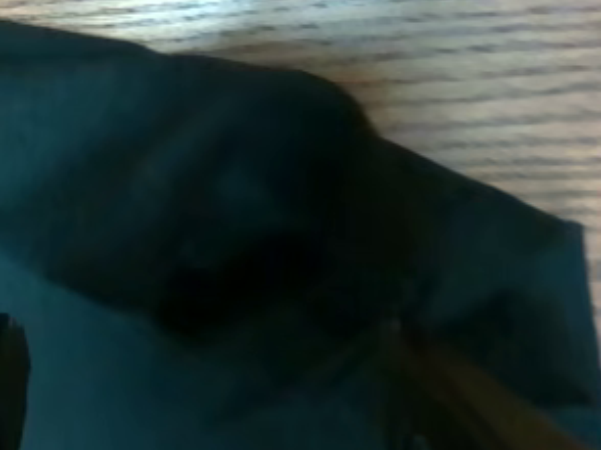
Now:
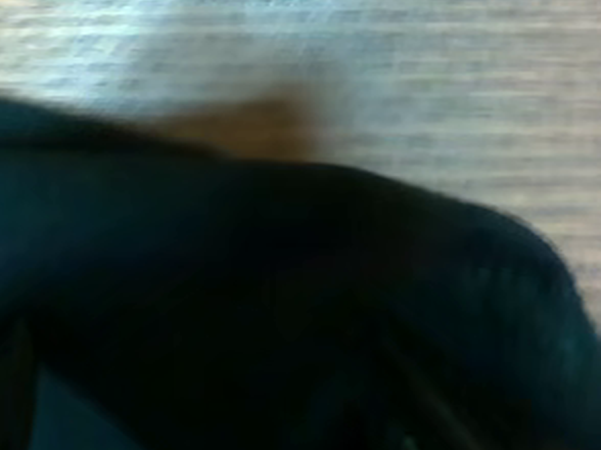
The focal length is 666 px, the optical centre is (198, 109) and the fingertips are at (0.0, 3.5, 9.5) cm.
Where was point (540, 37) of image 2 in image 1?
out of view
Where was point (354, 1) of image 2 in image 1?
out of view
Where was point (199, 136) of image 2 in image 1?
[130, 34]
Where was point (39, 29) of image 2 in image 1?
out of view
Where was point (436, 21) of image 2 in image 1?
out of view
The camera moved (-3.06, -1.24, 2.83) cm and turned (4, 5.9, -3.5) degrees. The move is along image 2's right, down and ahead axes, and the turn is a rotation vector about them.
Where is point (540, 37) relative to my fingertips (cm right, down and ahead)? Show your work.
In image 1: out of view, so can't triangulate
Estimated depth: about 11.9 cm
Right of the camera = (x - centre x) * depth / focal length = (540 - 198) * 11.9 / 666 = 6.1 cm
Down from the camera = (y - centre y) * depth / focal length = (37 - 109) * 11.9 / 666 = -1.3 cm
From the fingertips = (right, down, depth) - fingertips = (6.1, -1.3, 11.9) - (0.0, 3.5, 9.5) = (6.1, -4.8, 2.4) cm
Would the fingertips close on that exact spot? no
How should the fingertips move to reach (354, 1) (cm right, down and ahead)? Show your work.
In image 1: out of view, so can't triangulate
Estimated depth: about 12.1 cm
Right of the camera = (x - centre x) * depth / focal length = (354 - 198) * 12.1 / 666 = 2.8 cm
Down from the camera = (y - centre y) * depth / focal length = (1 - 109) * 12.1 / 666 = -2.0 cm
From the fingertips = (right, down, depth) - fingertips = (2.8, -2.0, 12.1) - (0.0, 3.5, 9.5) = (2.8, -5.5, 2.6) cm
Would the fingertips close on that exact spot? no
